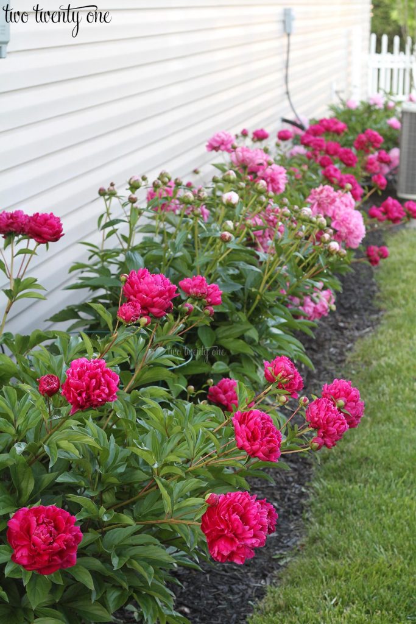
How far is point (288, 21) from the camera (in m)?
6.574
